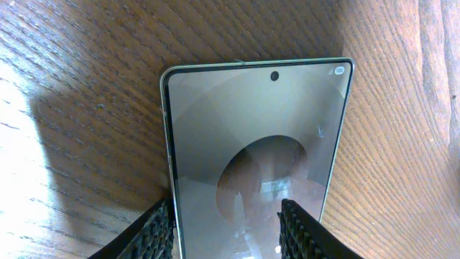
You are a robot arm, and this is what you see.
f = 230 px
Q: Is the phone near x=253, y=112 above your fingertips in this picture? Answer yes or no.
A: Yes
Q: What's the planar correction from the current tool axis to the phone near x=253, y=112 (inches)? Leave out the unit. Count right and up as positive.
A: [0.3, 1.6]
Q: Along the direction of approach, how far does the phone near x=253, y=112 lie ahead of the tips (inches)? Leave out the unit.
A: 0.3
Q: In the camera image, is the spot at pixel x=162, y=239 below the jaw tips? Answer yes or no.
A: Yes
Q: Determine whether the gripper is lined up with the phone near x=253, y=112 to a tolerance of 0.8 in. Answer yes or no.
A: No
